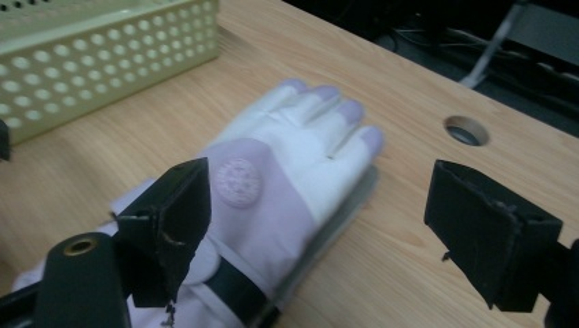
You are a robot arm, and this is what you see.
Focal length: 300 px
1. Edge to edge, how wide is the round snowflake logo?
Probably around 1.0 in.
